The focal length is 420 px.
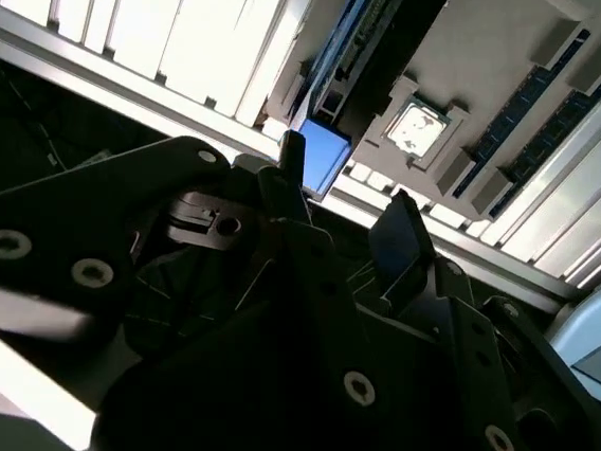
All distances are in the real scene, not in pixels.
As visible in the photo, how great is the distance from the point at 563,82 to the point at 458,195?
0.350 ft

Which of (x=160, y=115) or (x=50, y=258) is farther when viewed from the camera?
(x=160, y=115)

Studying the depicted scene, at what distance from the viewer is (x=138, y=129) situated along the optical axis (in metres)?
1.216

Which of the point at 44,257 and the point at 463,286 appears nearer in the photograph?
the point at 44,257

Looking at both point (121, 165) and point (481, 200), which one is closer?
point (121, 165)

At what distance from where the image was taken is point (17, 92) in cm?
116.2

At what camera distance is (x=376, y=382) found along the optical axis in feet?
0.221

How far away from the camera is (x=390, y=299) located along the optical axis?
123 mm

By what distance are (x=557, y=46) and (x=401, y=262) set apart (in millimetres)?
227

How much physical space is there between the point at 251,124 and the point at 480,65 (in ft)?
0.568

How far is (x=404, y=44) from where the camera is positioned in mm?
147

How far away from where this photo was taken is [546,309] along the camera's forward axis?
16.33 inches

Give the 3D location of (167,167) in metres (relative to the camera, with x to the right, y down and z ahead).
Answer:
(-0.030, -0.013, 0.096)

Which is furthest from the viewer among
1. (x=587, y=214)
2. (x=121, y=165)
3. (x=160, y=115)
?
(x=587, y=214)

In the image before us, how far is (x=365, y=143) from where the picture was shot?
0.309 metres

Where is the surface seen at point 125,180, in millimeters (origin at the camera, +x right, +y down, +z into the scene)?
(-36, -9, 87)

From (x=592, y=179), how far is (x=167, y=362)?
385mm

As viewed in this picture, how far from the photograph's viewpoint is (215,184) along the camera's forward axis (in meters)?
0.106

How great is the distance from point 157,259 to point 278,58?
239 mm

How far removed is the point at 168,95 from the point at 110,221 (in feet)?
0.879

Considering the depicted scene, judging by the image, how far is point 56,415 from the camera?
6.3cm

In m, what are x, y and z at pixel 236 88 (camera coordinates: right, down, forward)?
(-0.048, -0.103, 0.312)

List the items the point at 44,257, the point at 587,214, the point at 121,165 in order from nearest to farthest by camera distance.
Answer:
the point at 44,257 → the point at 121,165 → the point at 587,214
